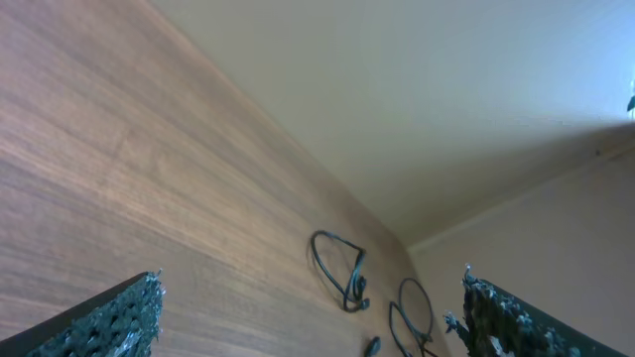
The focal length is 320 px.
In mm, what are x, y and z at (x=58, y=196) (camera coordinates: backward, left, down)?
(-223, 183, 12)

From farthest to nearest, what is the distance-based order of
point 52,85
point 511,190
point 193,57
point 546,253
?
point 511,190 → point 546,253 → point 193,57 → point 52,85

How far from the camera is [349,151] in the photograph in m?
0.767

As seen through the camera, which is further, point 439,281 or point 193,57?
point 439,281

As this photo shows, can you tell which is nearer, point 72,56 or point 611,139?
point 72,56

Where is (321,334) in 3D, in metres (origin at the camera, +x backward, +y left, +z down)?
(-0.407, -0.005, 0.197)

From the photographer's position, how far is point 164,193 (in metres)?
0.309

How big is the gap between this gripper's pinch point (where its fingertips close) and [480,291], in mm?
47

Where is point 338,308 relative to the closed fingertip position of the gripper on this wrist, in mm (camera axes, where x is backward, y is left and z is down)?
(-385, -32, 160)

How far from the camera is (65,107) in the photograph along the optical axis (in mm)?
266

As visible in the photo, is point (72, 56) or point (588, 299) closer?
point (72, 56)

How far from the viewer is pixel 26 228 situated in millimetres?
198

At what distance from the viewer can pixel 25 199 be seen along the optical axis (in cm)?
20.6

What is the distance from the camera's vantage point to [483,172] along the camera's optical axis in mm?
880

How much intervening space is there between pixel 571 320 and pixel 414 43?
2.389 feet

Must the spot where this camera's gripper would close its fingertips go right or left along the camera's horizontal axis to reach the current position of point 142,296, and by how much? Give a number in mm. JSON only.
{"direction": "left", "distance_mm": 46}

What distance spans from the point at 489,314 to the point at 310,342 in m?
0.336

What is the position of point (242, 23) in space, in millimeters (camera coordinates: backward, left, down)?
(-535, 126, -261)

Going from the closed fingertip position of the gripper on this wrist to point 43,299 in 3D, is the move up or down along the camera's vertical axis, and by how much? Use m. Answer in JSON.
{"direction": "down", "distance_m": 0.037}

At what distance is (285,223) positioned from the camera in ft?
1.569

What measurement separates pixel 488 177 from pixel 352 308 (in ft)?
1.990

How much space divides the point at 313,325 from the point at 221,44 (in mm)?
471

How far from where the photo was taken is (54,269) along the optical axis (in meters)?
0.199

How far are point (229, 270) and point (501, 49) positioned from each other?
0.650 m

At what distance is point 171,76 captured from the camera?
42.8 cm

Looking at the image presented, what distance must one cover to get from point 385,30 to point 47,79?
501 millimetres

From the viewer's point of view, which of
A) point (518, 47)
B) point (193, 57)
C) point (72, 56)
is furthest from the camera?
point (518, 47)
